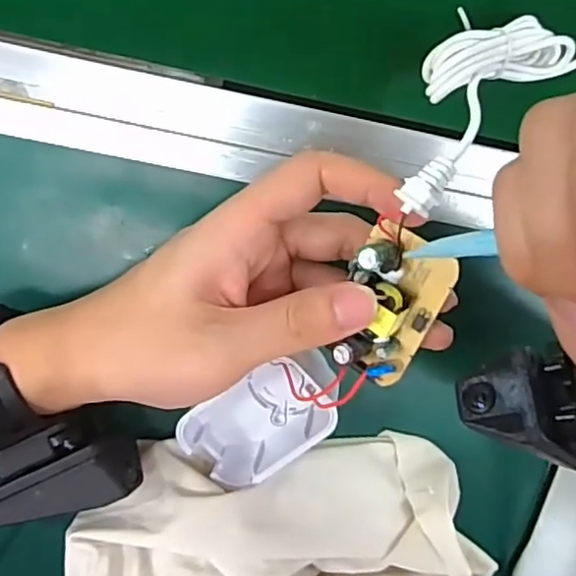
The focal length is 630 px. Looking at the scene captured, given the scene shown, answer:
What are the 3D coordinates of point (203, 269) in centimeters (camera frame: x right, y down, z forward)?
(-3.0, -0.7, 22.6)

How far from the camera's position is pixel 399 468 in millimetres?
310

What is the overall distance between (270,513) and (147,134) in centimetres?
18.1

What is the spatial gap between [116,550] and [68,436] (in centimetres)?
5.8

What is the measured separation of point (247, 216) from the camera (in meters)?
0.23

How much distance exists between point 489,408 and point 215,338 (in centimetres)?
9.5

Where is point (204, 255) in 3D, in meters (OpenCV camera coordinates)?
(-0.030, -0.012, 0.226)

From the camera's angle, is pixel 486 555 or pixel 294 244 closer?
pixel 294 244

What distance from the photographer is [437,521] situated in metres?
0.29

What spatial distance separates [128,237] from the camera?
295 millimetres

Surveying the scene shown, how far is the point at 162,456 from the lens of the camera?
29.5 cm

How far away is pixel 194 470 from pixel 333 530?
7.0cm

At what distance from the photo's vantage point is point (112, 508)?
29.3 centimetres

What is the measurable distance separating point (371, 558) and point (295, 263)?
0.14 metres

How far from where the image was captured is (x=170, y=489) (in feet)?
0.95

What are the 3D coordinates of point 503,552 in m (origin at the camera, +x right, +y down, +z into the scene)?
(0.113, 0.137, 0.339)

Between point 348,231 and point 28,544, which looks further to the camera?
point 28,544

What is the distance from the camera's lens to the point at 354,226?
0.823 ft

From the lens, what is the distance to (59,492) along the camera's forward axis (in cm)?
26.6

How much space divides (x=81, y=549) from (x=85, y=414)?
0.06m

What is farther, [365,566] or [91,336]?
[365,566]
